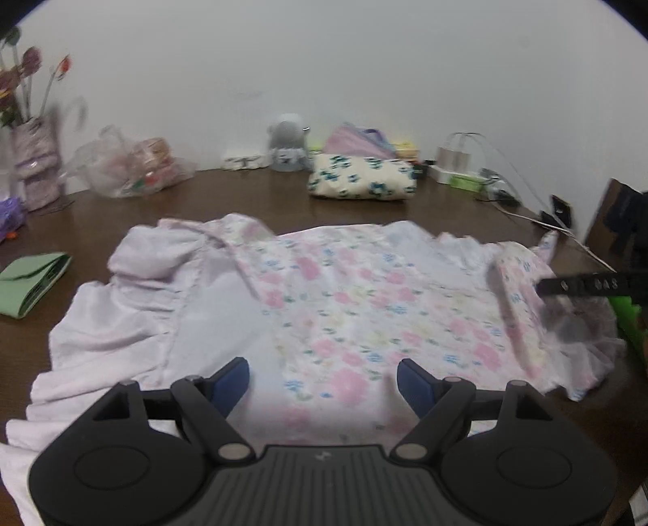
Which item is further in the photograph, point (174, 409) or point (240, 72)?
point (240, 72)

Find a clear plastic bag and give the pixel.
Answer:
(134,168)

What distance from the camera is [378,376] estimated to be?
0.606 ft

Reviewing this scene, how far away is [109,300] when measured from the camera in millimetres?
213

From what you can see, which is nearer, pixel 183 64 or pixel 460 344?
pixel 460 344

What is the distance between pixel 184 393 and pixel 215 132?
2.256ft

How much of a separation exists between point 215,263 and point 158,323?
0.073 meters

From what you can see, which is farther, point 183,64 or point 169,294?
point 183,64

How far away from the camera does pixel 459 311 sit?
0.244 meters

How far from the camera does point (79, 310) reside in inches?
7.32

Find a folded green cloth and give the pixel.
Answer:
(33, 283)

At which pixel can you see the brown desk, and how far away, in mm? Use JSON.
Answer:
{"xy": [251, 194], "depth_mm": 474}

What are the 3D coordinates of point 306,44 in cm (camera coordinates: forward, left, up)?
(50.5, 4.1, 55.8)

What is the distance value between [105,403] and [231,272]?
18.6 cm

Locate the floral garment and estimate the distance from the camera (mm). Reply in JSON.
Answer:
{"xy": [344, 308], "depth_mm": 239}

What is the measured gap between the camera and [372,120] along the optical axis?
63.8 centimetres

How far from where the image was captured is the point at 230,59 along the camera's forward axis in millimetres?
500

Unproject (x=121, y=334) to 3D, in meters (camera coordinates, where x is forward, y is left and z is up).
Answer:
(0.185, 0.152, -0.033)

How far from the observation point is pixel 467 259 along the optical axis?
0.298m

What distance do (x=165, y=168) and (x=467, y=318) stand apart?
0.571 meters

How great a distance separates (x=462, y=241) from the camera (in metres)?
0.311
